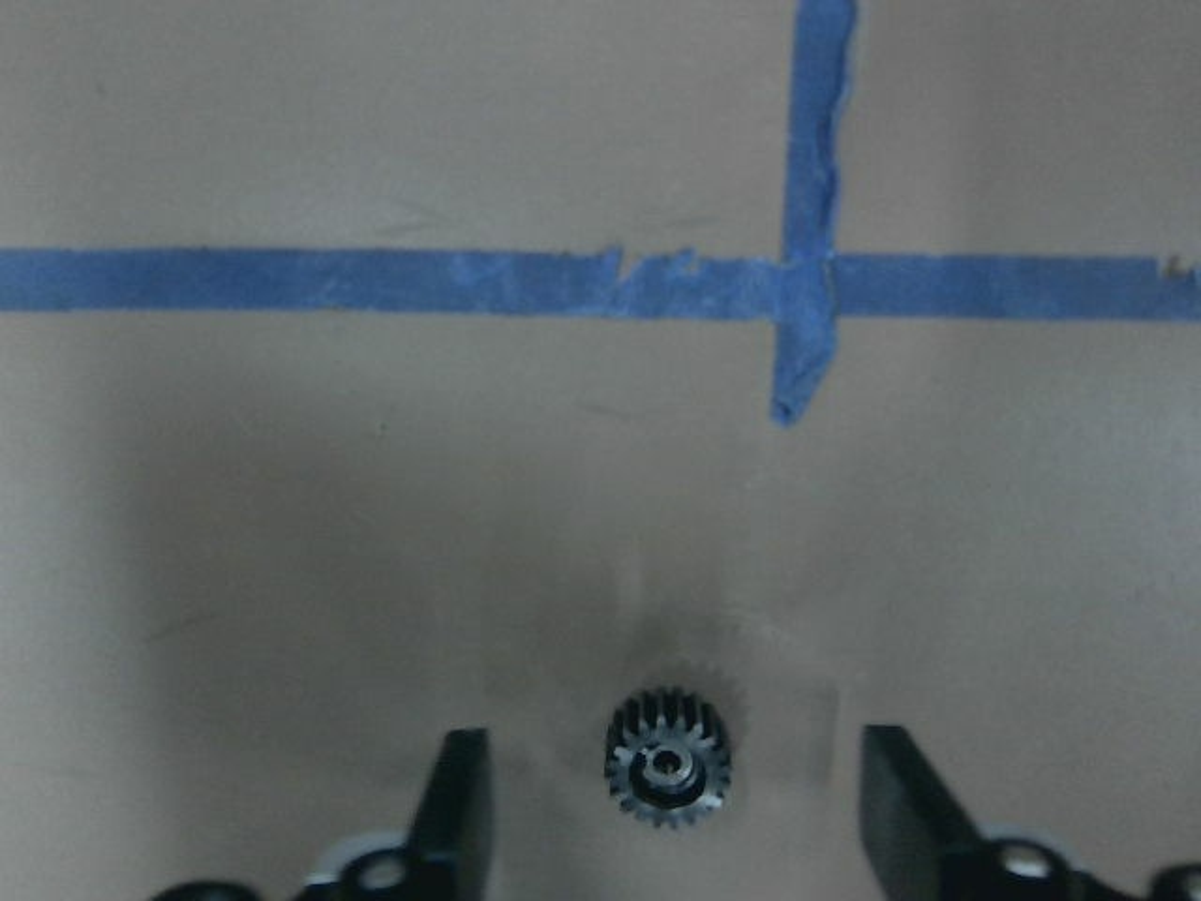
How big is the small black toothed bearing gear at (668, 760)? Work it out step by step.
Actual size ≈ 2.3 cm
Edge pixels: (668, 689), (668, 824)
Apparent size = 824 - 689 = 135 px
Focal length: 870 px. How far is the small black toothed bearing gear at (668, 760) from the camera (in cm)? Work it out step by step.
Depth = focal length × actual size / apparent size = 870 × 2.3 / 135 = 14.8 cm
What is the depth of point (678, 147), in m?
0.135
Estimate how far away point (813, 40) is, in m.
0.131
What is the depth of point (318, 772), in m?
0.163
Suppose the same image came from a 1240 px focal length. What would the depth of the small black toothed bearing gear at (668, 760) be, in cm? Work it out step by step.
Depth = focal length × actual size / apparent size = 1240 × 2.3 / 135 = 21.1 cm
